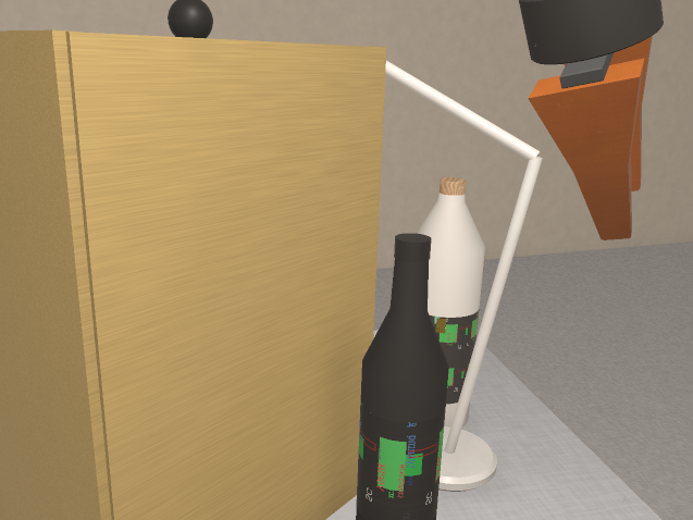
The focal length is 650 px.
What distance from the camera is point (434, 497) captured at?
59.1 centimetres

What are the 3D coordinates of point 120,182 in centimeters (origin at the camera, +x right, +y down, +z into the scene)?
(-13.6, -4.7, 39.0)

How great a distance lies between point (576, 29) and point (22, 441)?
0.470 meters

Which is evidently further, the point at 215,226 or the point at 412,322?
the point at 412,322

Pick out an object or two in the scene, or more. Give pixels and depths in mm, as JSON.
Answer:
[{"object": "bottle", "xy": [403, 407], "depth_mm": 545}, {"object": "ball", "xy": [189, 17], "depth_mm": 604}]

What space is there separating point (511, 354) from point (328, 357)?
7.844ft

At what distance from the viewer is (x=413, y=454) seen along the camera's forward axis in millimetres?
559

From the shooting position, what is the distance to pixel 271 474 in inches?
22.29

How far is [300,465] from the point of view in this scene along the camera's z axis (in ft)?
1.962

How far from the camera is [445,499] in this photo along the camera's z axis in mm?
690

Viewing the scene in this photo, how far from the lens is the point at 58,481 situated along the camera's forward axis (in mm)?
466

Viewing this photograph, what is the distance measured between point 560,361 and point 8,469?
8.442 feet

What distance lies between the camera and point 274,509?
1.904 feet

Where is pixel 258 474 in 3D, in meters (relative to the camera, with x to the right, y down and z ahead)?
(-0.075, 0.183, 0.552)

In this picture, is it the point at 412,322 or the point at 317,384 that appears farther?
the point at 317,384

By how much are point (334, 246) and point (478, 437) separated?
34.5 centimetres

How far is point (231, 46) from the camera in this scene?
1.428ft
